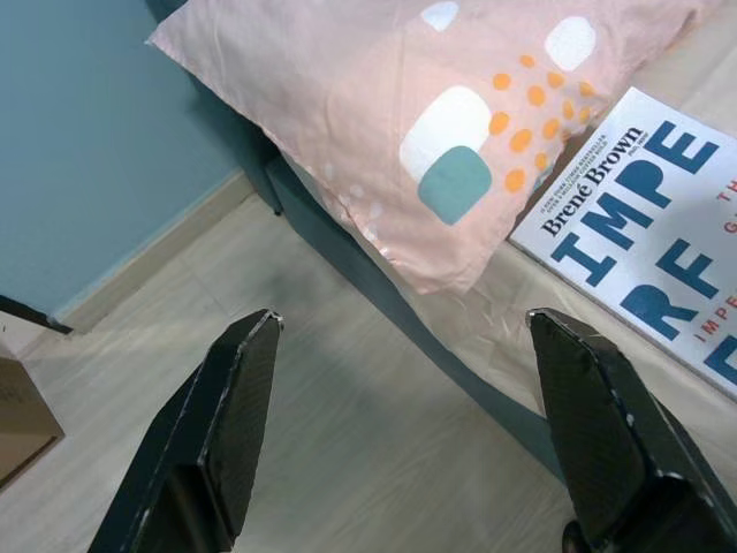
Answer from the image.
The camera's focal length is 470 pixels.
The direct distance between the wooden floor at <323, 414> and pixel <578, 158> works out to 59 centimeters.
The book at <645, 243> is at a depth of 34 centimeters.
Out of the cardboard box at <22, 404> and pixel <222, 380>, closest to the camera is pixel <222, 380>.
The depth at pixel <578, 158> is 37 centimeters.
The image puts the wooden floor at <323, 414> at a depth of 79 centimeters.
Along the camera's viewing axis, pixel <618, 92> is 37 centimeters out.
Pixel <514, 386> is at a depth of 50 centimeters.
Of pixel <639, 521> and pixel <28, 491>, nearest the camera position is pixel <639, 521>.
